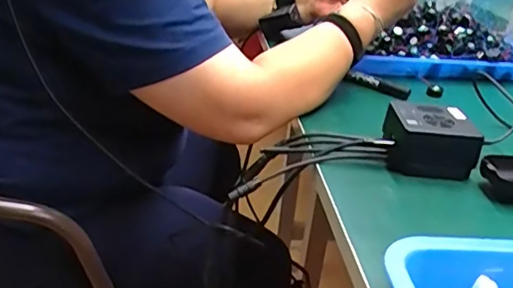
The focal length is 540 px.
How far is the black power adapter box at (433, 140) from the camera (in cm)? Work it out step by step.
Edges: (382, 137), (483, 137)
Physical size ≈ 10.1 cm
Apparent size = 483 - 382 = 101 px
Depth = focal length * physical size / apparent size = 540 * 10.1 / 101 = 54.0 cm
